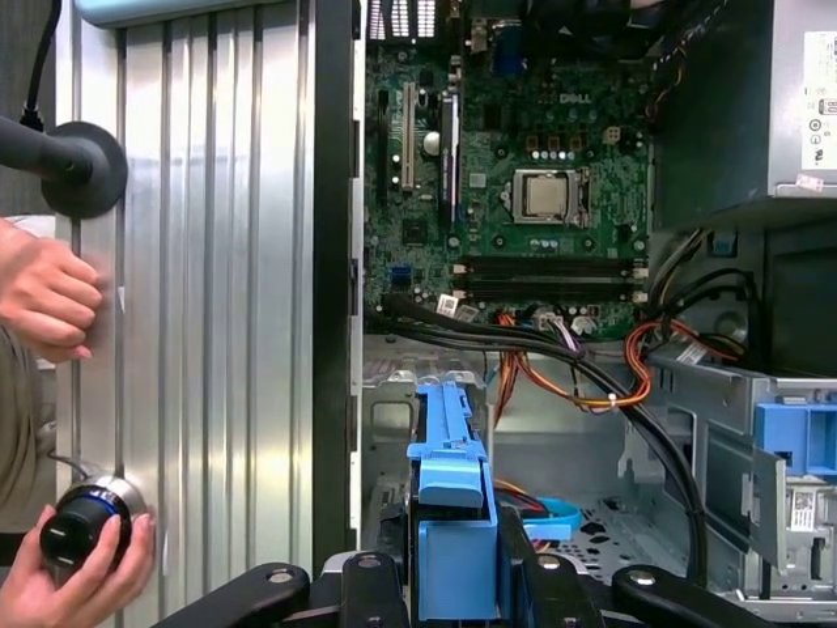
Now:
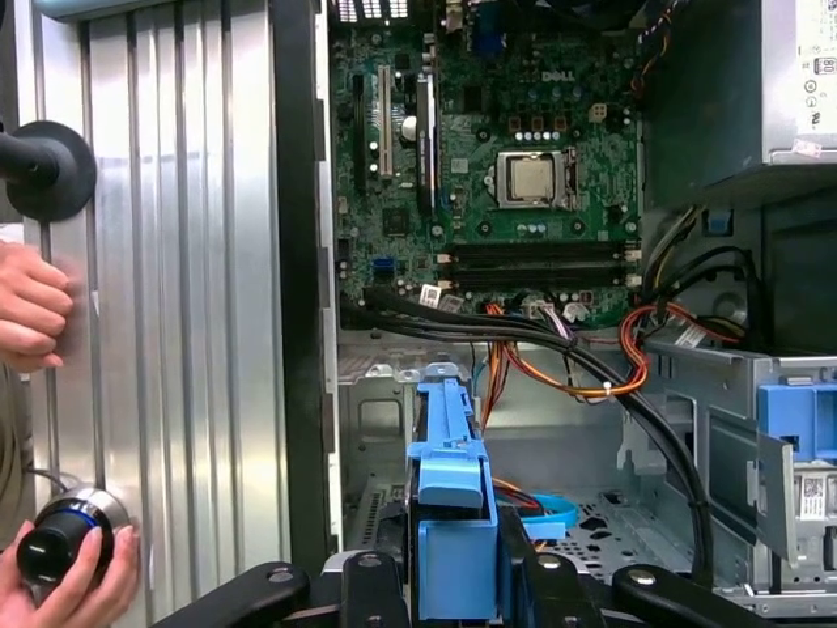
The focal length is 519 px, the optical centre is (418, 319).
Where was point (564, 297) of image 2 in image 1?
[573, 310]
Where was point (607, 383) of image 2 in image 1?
[612, 395]
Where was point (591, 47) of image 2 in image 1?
[608, 72]
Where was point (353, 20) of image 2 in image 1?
[382, 37]
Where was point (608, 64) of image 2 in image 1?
[623, 89]
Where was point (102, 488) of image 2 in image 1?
[121, 476]
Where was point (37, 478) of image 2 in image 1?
[58, 464]
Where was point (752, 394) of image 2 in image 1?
[750, 411]
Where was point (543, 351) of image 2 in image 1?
[551, 361]
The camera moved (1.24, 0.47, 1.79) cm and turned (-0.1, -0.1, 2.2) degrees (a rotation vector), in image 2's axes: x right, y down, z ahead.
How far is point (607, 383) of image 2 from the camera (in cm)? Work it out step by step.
Same point in image 1: (612, 395)
Lens distortion: small
Corrected for the turn = (612, 395) rotated by (0.1, 0.1, -2.2) degrees = (616, 387)
Disparity in x = 616 − 607 = 9 px, too small to triangulate
Estimated depth ≈ 33.7 cm
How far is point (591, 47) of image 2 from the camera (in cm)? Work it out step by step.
Same point in image 1: (608, 72)
Lens distortion: small
Corrected for the turn = (608, 72) rotated by (0.1, 0.1, -2.2) degrees = (600, 64)
Disparity in y = 64 − 47 = 17 px
Pixels from centre = 64 − 319 = -255 px
Depth = (focal length × move down − pixels from centre × move ahead) ÷ disparity = (519 × 0.47 − (-255) × 1.79) ÷ 17 = (243.93 − (-456.45)) ÷ 17 = 700.38 ÷ 17 = 41.2 cm
